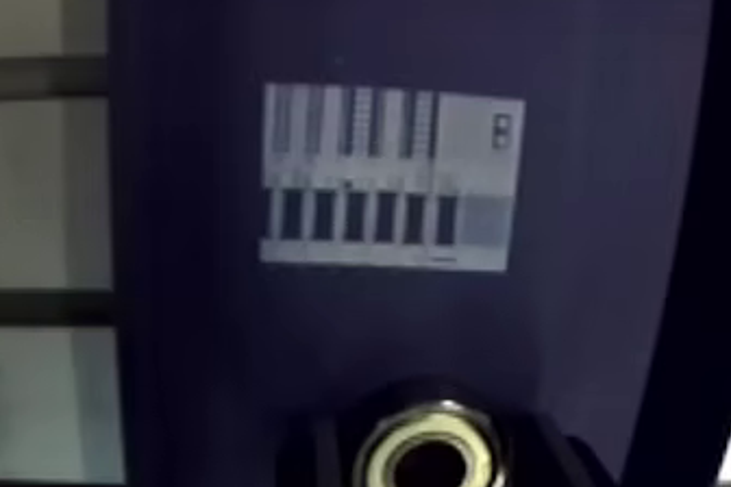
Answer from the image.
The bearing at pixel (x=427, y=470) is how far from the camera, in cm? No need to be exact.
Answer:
18
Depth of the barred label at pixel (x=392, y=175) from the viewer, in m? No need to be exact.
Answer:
0.16
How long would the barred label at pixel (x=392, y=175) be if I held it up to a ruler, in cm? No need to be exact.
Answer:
5
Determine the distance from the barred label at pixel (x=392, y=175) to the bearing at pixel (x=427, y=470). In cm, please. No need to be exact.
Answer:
7
